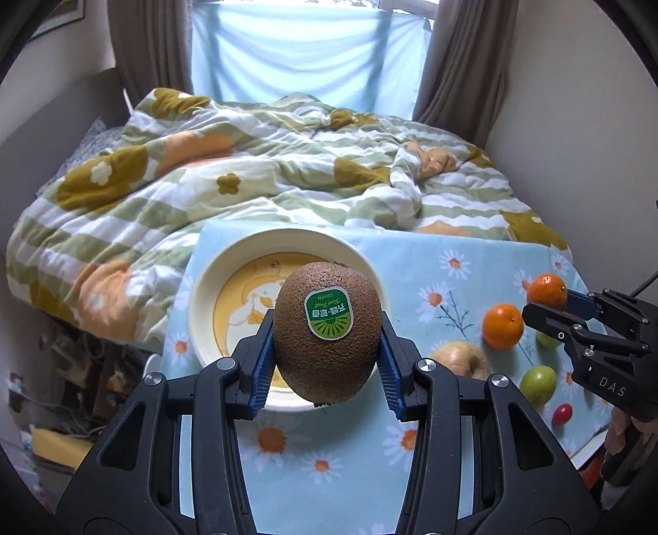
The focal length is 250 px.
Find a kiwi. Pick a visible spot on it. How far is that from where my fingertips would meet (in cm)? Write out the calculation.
Where the fingertips would meet: pixel (326, 318), depth ≈ 13.1 cm
Kiwi: pixel (327, 329), depth ≈ 9.4 cm
Forward = object depth - fingertip depth = 9.4 - 13.1 = -3.7 cm
Right of the fingertips ≈ 0.0 cm
Down from the fingertips ≈ -0.5 cm
Straight-line distance = √(forward² + right² + down²) = √((-3.7)² + 0.0² + (-0.5)²) = 3.7 cm
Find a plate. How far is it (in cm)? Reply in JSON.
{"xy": [205, 296], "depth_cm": 24.0}
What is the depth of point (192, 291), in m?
0.227
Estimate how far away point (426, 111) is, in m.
1.191
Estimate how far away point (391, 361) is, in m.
0.083
